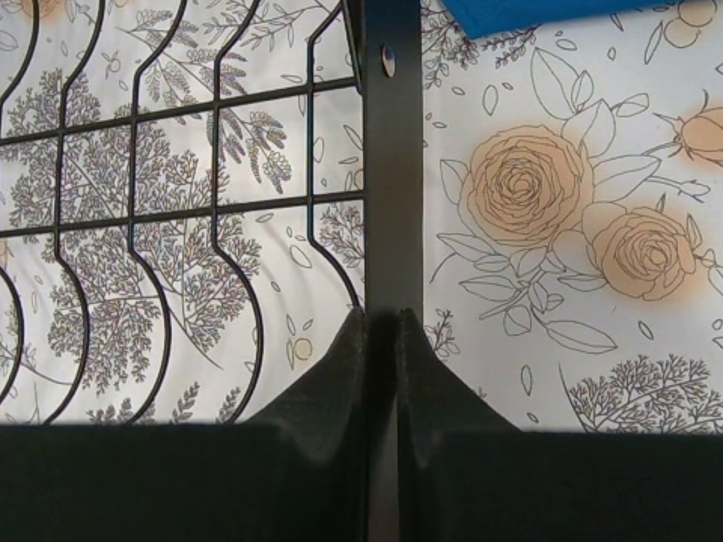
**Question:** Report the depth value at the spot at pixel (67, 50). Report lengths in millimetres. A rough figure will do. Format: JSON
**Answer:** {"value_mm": 264}

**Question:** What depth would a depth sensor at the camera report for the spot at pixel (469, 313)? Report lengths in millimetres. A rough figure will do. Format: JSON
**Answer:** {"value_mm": 187}

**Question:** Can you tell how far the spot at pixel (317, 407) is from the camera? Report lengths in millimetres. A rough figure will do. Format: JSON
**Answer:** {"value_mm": 87}

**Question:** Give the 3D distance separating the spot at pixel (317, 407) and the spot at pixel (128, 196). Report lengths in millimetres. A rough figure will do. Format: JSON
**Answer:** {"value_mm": 187}

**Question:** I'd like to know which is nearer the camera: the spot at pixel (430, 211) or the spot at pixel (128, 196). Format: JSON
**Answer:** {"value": "spot at pixel (430, 211)"}

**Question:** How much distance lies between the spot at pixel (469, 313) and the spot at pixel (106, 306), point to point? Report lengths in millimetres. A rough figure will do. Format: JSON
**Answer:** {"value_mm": 149}

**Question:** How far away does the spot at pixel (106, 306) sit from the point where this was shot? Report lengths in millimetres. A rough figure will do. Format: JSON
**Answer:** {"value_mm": 244}

